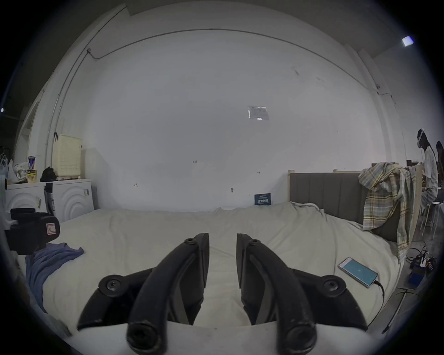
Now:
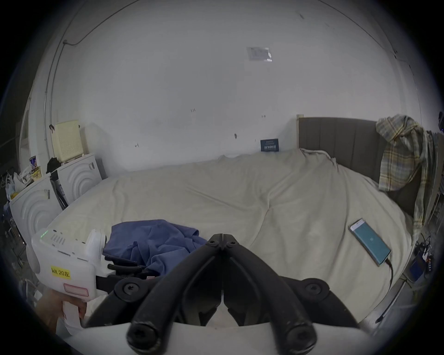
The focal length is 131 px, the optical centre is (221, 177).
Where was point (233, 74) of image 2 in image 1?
[234, 132]
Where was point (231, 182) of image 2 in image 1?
[231, 235]
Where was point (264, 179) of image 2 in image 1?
[262, 232]
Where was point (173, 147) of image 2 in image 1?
[171, 194]
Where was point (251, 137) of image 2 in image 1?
[246, 191]
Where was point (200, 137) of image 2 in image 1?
[199, 188]
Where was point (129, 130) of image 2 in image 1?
[130, 167]
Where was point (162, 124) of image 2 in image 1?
[163, 170]
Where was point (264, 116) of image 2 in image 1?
[259, 172]
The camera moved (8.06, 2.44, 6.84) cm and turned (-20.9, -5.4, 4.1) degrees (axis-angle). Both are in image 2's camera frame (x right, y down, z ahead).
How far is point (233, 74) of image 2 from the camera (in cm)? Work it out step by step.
Same point in image 1: (234, 132)
Lens distortion: too large to triangulate
Depth ≈ 90.8 cm
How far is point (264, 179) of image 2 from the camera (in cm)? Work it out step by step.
Same point in image 1: (262, 232)
Lens distortion: too large to triangulate
Depth ≈ 57.7 cm
